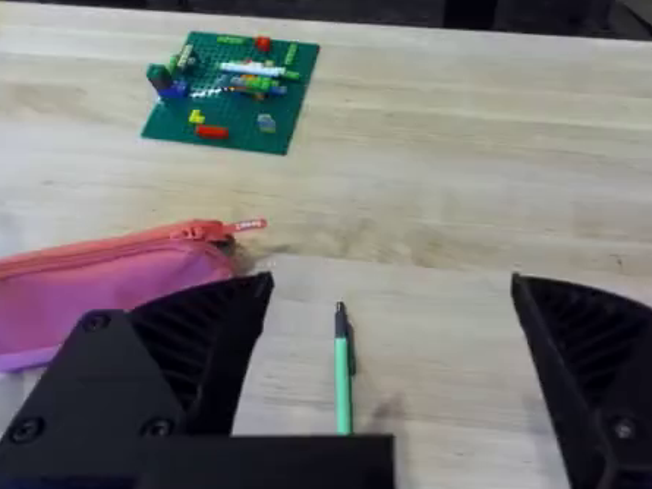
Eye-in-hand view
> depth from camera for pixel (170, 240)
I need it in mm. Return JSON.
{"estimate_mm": 437}
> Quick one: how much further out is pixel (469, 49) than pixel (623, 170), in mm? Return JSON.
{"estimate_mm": 98}
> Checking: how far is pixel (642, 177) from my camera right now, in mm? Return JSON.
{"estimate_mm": 501}
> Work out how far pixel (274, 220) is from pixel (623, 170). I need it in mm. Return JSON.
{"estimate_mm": 352}
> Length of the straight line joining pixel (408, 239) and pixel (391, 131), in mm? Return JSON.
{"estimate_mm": 132}
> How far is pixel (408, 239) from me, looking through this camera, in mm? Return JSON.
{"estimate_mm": 506}
